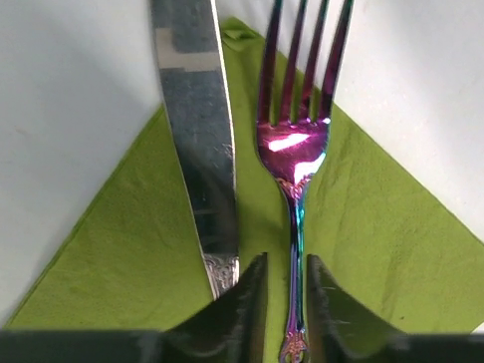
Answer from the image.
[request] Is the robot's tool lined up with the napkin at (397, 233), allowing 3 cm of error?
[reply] no
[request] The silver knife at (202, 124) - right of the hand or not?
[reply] no
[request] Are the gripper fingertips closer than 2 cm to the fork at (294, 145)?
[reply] no
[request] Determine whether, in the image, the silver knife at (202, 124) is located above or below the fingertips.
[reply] In the image, the silver knife at (202, 124) is above the fingertips.
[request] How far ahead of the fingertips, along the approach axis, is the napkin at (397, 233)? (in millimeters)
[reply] About 20 mm along the axis.
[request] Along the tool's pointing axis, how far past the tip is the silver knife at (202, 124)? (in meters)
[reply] 0.024 m or so.
